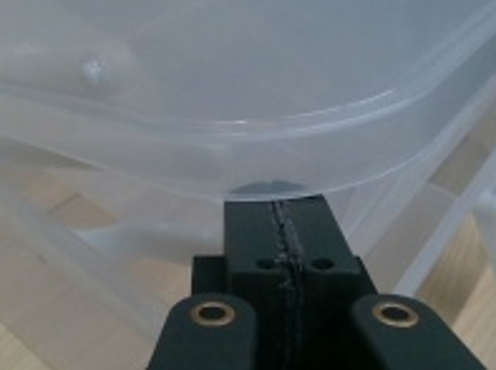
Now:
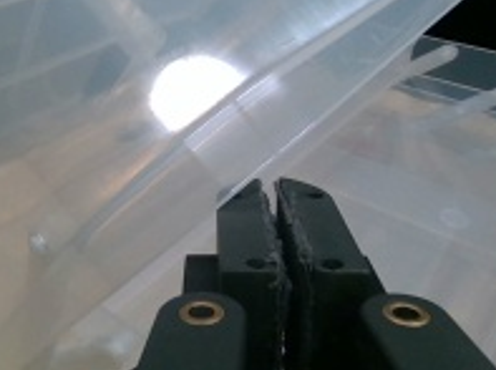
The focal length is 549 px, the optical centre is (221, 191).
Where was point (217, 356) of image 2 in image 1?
on the gripper
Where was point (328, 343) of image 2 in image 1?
on the gripper
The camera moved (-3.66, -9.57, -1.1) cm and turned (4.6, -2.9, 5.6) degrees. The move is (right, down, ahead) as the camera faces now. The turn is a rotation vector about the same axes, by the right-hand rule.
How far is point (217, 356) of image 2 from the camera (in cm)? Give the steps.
Same point in image 1: it moves with the camera, so can't triangulate
Depth ~ 6.3 cm
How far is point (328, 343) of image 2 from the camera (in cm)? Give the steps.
Same point in image 1: it moves with the camera, so can't triangulate
Depth ~ 7.9 cm
